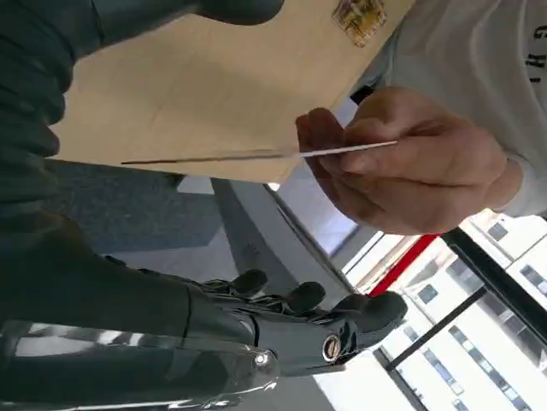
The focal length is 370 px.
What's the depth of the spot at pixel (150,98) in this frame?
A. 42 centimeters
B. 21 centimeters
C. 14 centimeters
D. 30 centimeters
A.
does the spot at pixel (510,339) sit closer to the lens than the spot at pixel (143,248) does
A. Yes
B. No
B.
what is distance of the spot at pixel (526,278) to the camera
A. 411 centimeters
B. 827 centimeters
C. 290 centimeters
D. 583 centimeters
C.
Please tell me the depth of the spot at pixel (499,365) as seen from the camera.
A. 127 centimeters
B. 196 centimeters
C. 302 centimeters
C.
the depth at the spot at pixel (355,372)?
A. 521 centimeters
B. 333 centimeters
B.
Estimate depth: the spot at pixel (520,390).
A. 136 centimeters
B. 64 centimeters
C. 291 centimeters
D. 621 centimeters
C.
